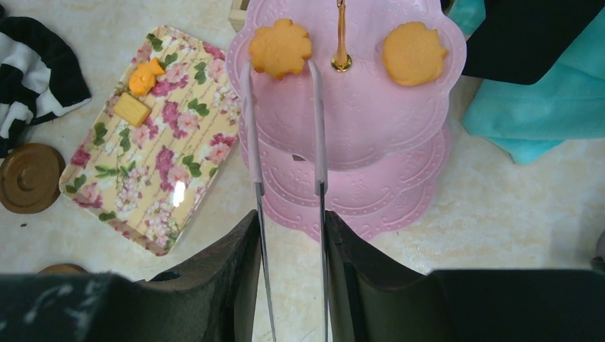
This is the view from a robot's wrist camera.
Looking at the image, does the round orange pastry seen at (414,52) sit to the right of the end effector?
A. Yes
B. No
A.

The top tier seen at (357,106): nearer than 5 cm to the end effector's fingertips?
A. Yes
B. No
B.

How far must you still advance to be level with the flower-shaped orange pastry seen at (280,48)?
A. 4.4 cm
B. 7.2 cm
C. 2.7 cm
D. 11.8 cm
D.

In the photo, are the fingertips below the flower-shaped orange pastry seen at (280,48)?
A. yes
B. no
A.

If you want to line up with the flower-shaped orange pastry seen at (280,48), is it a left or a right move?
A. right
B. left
B.

